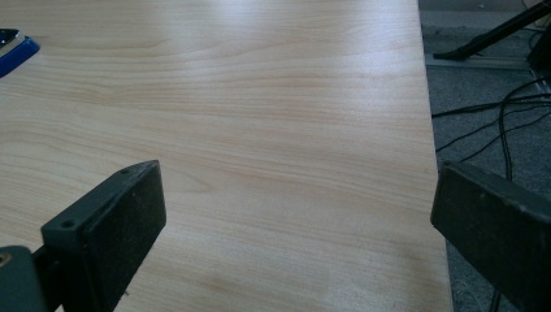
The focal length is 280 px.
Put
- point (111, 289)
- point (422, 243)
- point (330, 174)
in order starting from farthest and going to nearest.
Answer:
point (330, 174) > point (422, 243) > point (111, 289)

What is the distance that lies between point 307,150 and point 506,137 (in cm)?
120.2

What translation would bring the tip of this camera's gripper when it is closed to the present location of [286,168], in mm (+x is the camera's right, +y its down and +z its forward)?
(-3, 0, 30)

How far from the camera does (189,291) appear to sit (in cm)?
11.1

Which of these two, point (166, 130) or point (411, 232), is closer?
point (411, 232)

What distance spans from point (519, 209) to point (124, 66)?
9.77 inches

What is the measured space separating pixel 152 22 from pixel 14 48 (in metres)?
0.115

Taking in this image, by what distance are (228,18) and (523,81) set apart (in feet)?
4.760

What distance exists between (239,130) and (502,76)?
150.8 centimetres

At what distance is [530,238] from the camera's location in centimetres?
6.1

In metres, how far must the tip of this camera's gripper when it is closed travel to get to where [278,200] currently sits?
0.025

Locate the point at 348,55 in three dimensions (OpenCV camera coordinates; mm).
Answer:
(51, -69, 194)

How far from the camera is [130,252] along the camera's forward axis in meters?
0.074

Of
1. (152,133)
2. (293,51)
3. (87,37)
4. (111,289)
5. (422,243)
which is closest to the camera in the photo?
(111,289)

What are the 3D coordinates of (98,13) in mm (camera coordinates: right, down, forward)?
(-187, -150, 296)

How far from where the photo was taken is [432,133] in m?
0.145

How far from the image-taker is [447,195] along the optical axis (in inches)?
3.38

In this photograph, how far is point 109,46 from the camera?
246mm

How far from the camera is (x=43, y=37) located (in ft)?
0.900

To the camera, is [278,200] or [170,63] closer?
[278,200]

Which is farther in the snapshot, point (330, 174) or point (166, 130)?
point (166, 130)

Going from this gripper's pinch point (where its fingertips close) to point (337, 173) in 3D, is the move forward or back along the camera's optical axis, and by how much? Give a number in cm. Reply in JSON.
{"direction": "forward", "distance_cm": 2.4}

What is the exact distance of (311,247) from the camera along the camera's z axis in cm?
11.6

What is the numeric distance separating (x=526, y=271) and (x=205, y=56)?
21.3 cm

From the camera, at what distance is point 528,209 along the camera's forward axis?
0.204ft

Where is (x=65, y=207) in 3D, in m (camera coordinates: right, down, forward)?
(-0.106, 0.026, 0.142)

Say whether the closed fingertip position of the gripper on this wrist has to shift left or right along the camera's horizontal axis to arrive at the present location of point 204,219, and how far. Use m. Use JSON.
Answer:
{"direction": "left", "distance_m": 0.041}
